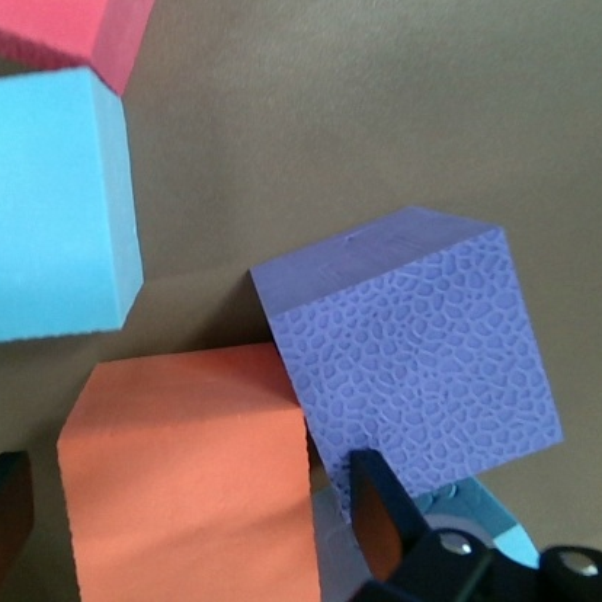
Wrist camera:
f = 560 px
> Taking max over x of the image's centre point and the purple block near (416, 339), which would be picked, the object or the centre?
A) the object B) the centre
A
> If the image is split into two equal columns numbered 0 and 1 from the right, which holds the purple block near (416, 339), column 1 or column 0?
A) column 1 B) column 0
B
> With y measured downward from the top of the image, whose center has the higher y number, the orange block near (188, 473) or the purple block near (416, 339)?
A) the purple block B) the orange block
B
